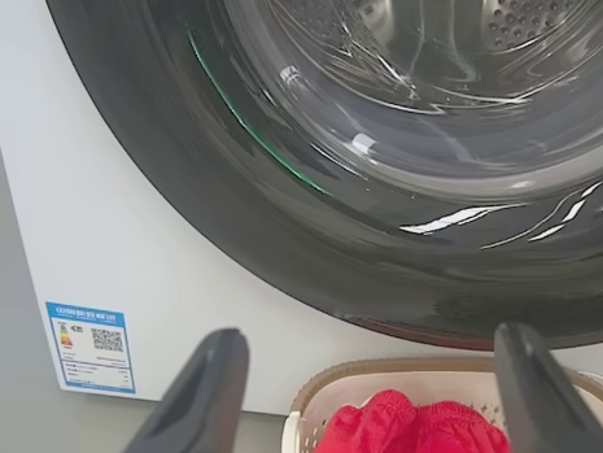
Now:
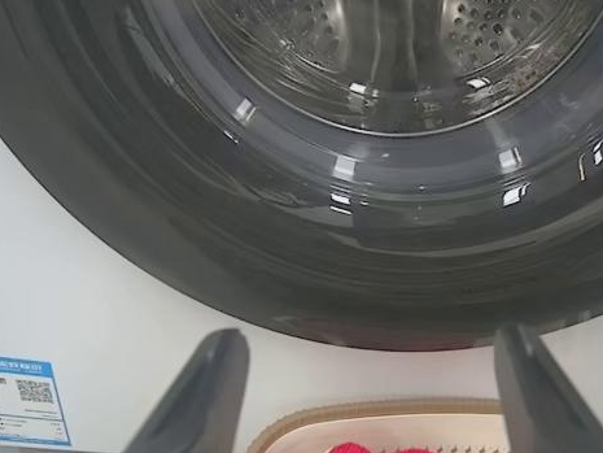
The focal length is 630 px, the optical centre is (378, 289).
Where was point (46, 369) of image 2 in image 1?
[118, 319]
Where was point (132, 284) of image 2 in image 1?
[200, 242]
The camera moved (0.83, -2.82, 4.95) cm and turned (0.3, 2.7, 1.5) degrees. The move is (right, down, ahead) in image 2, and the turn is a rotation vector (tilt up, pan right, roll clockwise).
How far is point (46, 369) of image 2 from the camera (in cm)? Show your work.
In image 1: (118, 319)
Lens distortion: small
Corrected for the turn = (118, 319) rotated by (-0.3, -2.7, -1.5) degrees = (83, 330)
Shift in y = 330 − 369 = -39 px
Pixels from centre = 330 − 289 = 41 px
Depth = (focal length × move down − pixels from centre × move ahead) ÷ shift = (630 × (-2.82) − 41 × 4.95) ÷ (-39) = (-1776.6 − 202.95) ÷ (-39) = -1979.55 ÷ (-39) = 50.8 cm
